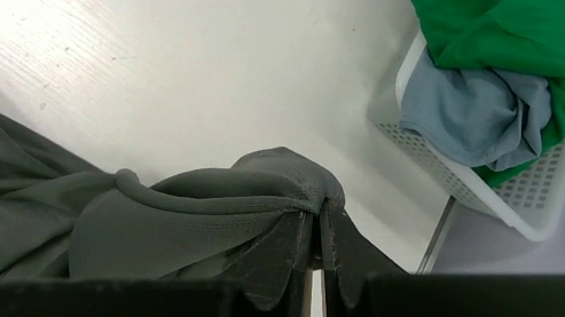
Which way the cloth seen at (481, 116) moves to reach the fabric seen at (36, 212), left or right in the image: left.
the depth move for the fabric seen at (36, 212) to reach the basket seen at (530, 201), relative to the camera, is farther
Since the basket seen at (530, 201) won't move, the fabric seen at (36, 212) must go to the right in the image to meet it.
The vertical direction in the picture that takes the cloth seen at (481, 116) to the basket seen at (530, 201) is down.
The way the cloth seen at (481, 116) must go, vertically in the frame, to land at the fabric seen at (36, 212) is down.
